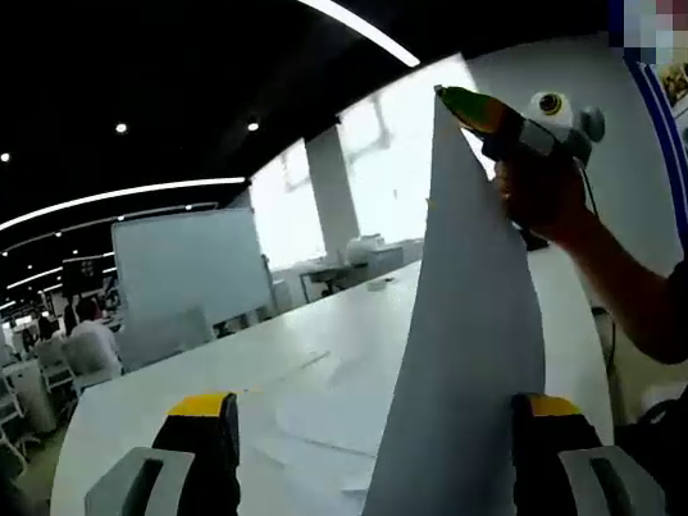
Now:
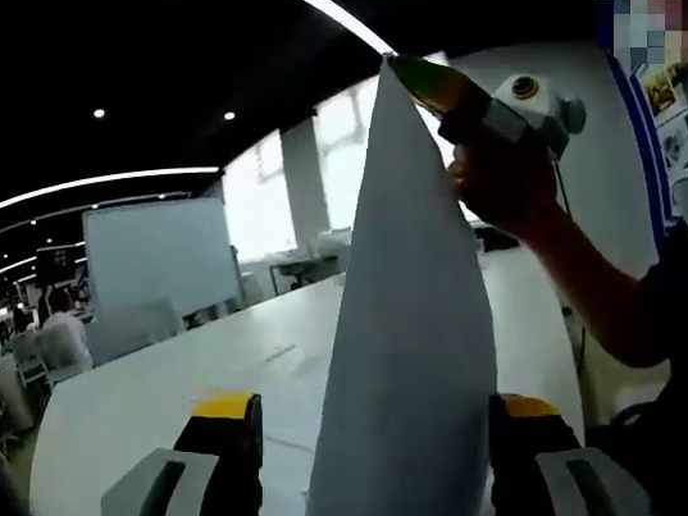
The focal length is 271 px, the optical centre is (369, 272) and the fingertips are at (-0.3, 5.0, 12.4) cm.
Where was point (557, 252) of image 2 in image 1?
[590, 252]
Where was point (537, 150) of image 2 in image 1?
[565, 160]
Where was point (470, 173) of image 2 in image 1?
[512, 186]
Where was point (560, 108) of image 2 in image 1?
[582, 120]
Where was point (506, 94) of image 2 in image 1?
[535, 111]
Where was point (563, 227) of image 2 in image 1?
[592, 228]
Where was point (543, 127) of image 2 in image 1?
[569, 140]
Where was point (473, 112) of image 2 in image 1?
[511, 133]
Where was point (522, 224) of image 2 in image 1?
[552, 226]
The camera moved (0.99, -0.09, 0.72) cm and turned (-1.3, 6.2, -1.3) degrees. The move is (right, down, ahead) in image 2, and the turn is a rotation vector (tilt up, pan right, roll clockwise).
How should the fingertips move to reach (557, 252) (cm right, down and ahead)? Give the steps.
Same point in image 1: (590, 252)
Lens distortion: too large to triangulate
Depth ≈ 22.6 cm
Right of the camera ≈ 19.1 cm
Down from the camera ≈ -2.0 cm
From the fingertips = (right, down, depth) - fingertips = (19.1, -2.0, 22.6) - (-0.3, 5.0, 12.4) = (19.4, -7.0, 10.2) cm
Is that point where the fingertips would close? no
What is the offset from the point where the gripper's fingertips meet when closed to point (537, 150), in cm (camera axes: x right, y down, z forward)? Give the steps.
Same point in image 1: (565, 160)
Lens distortion: too large to triangulate
Depth ≈ 17.5 cm
Right of the camera ≈ 13.9 cm
Down from the camera ≈ -10.1 cm
From the fingertips = (right, down, depth) - fingertips = (13.9, -10.1, 17.5) - (-0.3, 5.0, 12.4) = (14.2, -15.1, 5.1) cm
Is that point where the fingertips would close? no
